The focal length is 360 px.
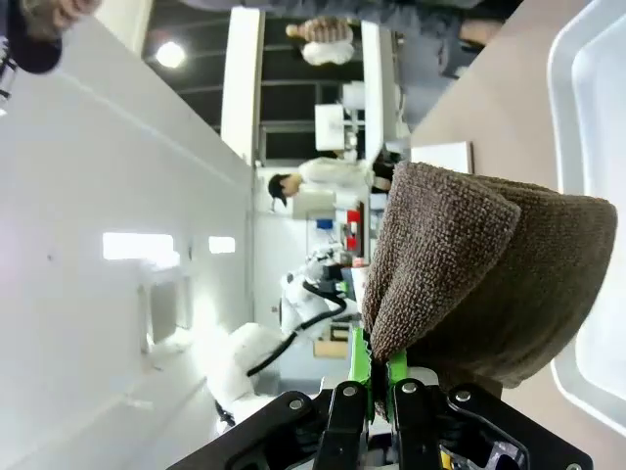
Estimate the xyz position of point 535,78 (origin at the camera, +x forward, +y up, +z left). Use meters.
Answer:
(0.338, 0.202, -0.276)

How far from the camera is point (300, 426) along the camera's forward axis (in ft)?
0.297

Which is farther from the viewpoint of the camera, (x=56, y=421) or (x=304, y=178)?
(x=304, y=178)

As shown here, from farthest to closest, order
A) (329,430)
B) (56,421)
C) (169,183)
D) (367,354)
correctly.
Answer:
(169,183), (56,421), (367,354), (329,430)

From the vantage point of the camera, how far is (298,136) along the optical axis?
206.66 inches

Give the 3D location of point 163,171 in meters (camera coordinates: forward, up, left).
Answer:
(2.905, 0.643, 1.254)

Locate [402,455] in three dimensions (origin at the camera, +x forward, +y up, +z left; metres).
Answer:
(0.069, -0.047, -0.021)

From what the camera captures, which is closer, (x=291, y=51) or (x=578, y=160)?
(x=578, y=160)

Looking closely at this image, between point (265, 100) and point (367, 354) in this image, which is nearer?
point (367, 354)

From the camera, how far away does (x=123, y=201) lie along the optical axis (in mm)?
2310

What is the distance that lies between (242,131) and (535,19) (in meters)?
4.947

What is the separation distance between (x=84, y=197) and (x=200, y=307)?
201.1 cm

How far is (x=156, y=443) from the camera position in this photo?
2.450 m

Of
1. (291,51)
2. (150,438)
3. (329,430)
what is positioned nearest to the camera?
(329,430)

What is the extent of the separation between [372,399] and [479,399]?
0.112 feet

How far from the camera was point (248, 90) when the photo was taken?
4816 mm

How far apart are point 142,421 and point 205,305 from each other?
1621mm

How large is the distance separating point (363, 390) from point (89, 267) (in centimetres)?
227.4

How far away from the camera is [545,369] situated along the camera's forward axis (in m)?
0.330

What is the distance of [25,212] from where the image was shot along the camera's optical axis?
1.383 metres

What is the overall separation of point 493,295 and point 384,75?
189.9 cm

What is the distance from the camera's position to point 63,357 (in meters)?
1.596

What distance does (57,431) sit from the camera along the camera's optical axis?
141.2 cm
